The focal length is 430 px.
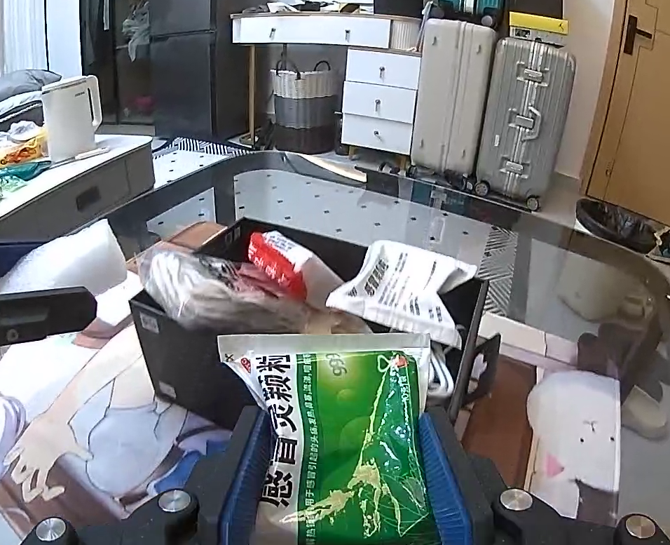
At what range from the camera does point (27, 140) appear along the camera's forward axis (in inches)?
39.88

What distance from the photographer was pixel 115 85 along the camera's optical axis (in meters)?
2.493

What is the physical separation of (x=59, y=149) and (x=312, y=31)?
4.304 ft

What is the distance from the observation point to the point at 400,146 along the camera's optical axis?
1.947 meters

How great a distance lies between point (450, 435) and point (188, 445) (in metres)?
0.176

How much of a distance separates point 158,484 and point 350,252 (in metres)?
0.186

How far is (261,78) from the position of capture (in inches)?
88.47

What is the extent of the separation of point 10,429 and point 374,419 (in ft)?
0.820

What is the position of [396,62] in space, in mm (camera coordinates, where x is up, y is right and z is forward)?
(948, 267, 1755)

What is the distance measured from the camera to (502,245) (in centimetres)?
48.5

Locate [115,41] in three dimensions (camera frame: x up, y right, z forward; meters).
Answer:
(1.582, -1.458, 2.315)

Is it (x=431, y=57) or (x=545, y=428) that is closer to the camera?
(x=545, y=428)

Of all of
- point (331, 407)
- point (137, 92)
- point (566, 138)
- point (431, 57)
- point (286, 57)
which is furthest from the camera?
point (137, 92)

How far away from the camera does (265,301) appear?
0.740 ft

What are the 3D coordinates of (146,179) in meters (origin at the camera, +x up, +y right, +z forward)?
(0.272, -0.534, 1.124)

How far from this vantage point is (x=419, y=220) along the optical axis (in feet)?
1.709

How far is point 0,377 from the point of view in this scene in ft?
0.804

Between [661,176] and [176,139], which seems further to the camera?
[176,139]

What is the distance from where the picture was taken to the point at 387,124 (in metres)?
1.915

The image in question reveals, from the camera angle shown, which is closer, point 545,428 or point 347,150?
point 545,428

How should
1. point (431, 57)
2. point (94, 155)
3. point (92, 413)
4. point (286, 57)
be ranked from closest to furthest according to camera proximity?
point (92, 413), point (94, 155), point (431, 57), point (286, 57)

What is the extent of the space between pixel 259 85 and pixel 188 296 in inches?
93.41

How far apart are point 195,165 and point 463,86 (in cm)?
129.3
